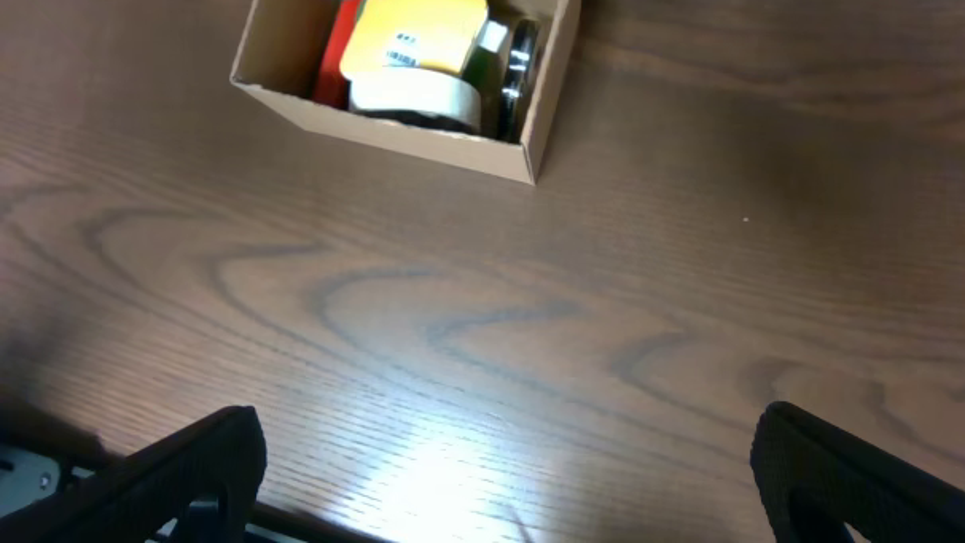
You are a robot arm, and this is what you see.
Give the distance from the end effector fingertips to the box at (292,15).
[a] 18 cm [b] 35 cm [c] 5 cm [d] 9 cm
b
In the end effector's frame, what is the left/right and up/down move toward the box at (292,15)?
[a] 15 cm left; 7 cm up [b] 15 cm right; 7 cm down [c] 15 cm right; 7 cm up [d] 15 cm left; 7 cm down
a
